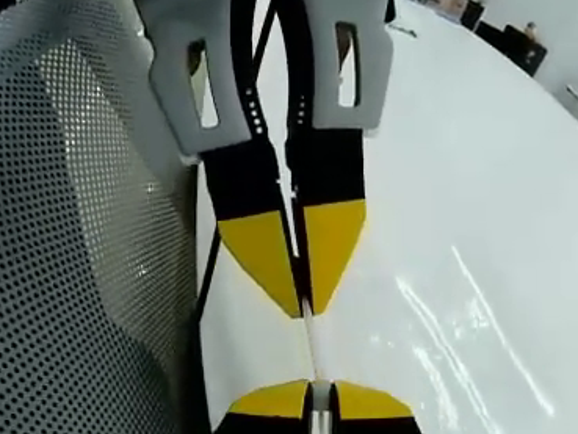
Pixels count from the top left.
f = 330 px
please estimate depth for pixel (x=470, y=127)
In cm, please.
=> 42.3
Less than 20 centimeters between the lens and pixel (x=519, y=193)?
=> No
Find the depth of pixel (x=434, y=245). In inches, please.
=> 9.7
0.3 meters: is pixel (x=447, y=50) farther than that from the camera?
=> Yes
